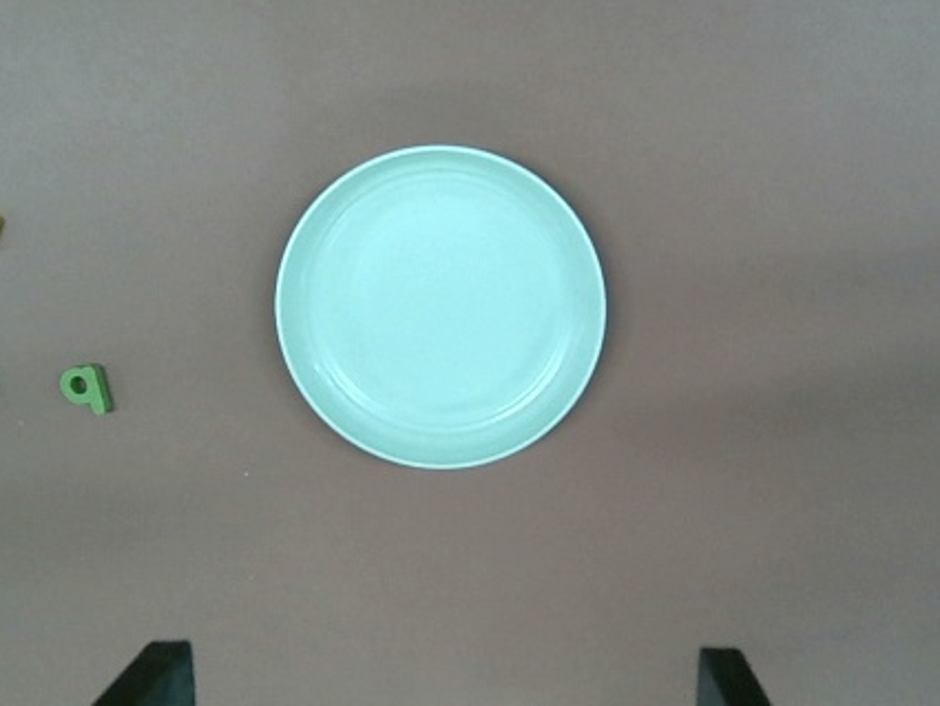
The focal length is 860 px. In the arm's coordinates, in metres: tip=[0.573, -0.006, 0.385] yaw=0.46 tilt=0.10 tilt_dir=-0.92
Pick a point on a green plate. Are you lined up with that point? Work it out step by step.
Green plate: at (443, 308)
Spot straight below the gripper: (473, 318)
Gap right in the picture ~ -0.019 m
Gap up in the picture ~ 0.006 m
Picture right, in the arm's axes = (cos(yaw), sin(yaw)) = (cos(0.46), sin(0.46)) = (0.896, 0.444)
Picture up, in the arm's axes = (-sin(yaw), cos(yaw)) = (-0.444, 0.896)
Move = gap right * picture right + gap up * picture up = -0.019 * (0.896, 0.444) + 0.006 * (-0.444, 0.896) = (-0.020, -0.003) m
Target = tip + move = (0.573, -0.006) + (-0.020, -0.003) = (0.553, -0.009) m
Length of the move = sqrt((-0.020)**2 + (-0.003)**2) = 0.02022 m
Lined up (within 0.02 m)? 0.02022 >= 0.02, so no
